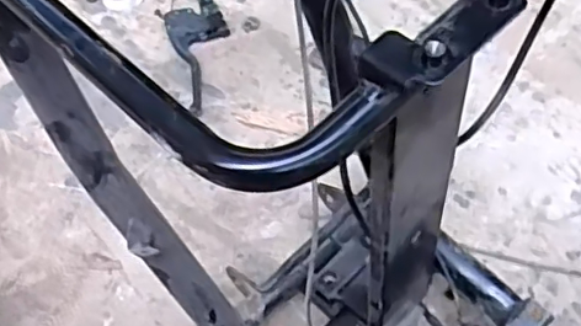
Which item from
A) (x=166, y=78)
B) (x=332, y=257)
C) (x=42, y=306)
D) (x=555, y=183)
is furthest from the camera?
(x=166, y=78)

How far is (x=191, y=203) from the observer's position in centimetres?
72.4

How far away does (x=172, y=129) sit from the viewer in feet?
0.930

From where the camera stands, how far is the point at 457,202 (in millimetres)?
732

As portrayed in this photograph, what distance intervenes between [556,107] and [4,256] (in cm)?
61.9

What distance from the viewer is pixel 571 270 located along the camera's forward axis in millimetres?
692

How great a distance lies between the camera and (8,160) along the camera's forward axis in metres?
0.740

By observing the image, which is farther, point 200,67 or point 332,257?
point 200,67

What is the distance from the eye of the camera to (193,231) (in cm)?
70.4

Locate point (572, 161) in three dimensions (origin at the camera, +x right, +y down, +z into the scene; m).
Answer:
(0.298, -0.001, 0.762)

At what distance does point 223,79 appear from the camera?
0.811 metres

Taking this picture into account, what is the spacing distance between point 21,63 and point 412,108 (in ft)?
0.758

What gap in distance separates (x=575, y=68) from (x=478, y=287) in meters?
0.353

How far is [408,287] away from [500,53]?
0.446 m

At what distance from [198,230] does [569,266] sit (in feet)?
1.196

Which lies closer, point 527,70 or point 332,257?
point 332,257

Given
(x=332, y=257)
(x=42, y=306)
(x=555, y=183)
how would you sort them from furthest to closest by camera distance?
(x=555, y=183) → (x=42, y=306) → (x=332, y=257)

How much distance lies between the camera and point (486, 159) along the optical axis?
0.760 m

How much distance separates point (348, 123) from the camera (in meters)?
0.283

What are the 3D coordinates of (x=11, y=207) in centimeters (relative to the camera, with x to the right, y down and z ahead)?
(-29.5, 4.7, 71.0)

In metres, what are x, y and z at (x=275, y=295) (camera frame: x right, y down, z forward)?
(-0.013, 0.109, 0.567)

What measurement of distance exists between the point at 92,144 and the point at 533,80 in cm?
57.4
